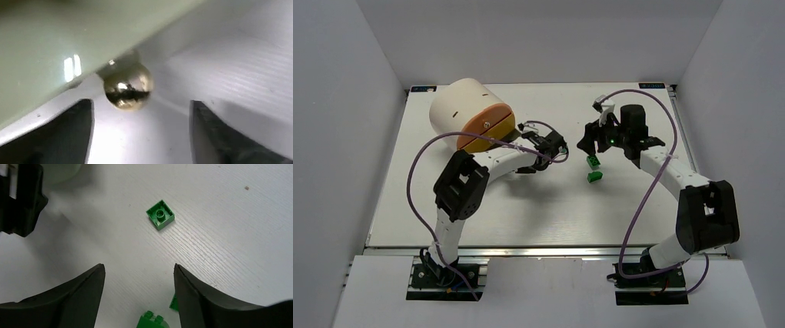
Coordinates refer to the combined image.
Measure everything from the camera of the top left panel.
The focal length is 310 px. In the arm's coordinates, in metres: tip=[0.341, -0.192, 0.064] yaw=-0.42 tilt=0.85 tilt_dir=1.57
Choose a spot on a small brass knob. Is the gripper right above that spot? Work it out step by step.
Small brass knob: pixel (127, 87)
Where the gripper would land: (177, 89)
Offset right in the image ≈ -0.003 m
Offset up in the image ≈ 0.011 m
Image right, in the arm's axes = (cos(yaw), sin(yaw)) = (cos(-0.42), sin(-0.42)) = (0.913, -0.408)
Image up, in the arm's axes = (-sin(yaw), cos(yaw)) = (0.408, 0.913)
Move = offset right × image right + offset up × image up = -0.003 × (0.913, -0.408) + 0.011 × (0.408, 0.913) = (0.002, 0.011) m
New position = tip + move = (0.341, -0.192) + (0.002, 0.011) = (0.343, -0.181) m
Length of the move = √(0.002² + 0.011²) = 0.011 m
Lined up (within 0.02 m)? 0.011 < 0.02, so yes
